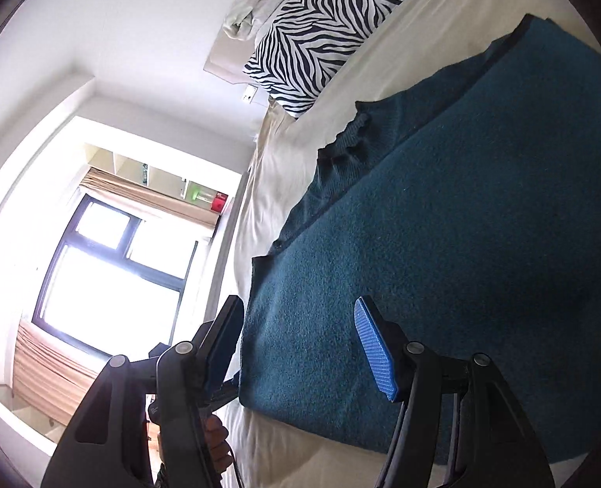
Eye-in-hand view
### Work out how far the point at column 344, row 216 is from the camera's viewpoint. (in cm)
22.4 centimetres

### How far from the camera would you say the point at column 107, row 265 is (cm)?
176.4 centimetres

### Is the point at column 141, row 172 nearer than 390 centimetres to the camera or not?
Yep

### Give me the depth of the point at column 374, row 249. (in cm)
17.4 centimetres

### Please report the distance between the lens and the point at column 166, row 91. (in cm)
149.0 centimetres

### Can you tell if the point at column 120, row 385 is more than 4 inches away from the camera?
Nope

